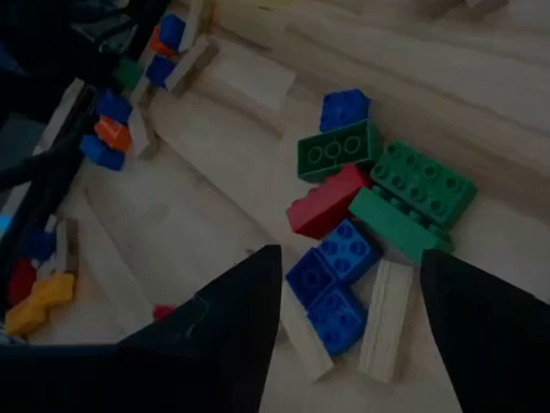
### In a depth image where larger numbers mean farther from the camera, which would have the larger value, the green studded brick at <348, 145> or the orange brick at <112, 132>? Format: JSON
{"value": "the orange brick"}

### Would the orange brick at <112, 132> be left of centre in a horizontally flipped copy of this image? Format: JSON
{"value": "no"}

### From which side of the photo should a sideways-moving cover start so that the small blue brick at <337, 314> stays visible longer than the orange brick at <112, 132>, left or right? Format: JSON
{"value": "left"}

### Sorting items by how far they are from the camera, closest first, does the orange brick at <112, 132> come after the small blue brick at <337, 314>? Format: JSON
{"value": "yes"}

